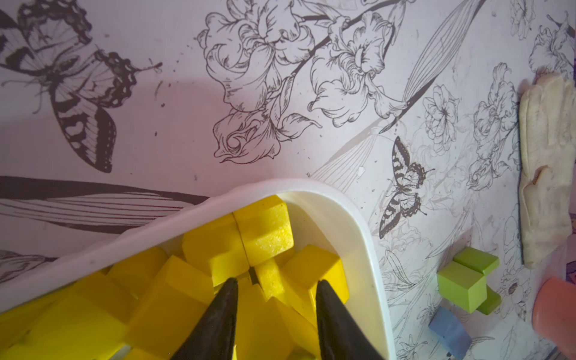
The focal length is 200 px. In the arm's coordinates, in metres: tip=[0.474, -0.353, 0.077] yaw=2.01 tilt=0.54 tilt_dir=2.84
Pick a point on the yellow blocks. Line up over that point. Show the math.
Yellow blocks: at (265, 230)
Spot straight below the gripper: (262, 266)
Error right in the image ≈ 0.001 m
Error up in the image ≈ 0.021 m
Image right, in the arm's axes = (cos(yaw), sin(yaw)) = (cos(2.01), sin(2.01)) = (-0.425, 0.905)
Image up, in the arm's axes = (-sin(yaw), cos(yaw)) = (-0.905, -0.425)
Move = error right × image right + error up × image up = 0.001 × (-0.425, 0.905) + 0.021 × (-0.905, -0.425) = (-0.019, -0.008) m
New position = tip + move = (0.474, -0.353) + (-0.019, -0.008) = (0.455, -0.361) m
Distance to move = √((-0.019)² + (-0.008)²) = 0.021 m
Already lined up (within 0.02 m)? 0.021 ≥ 0.02, so no
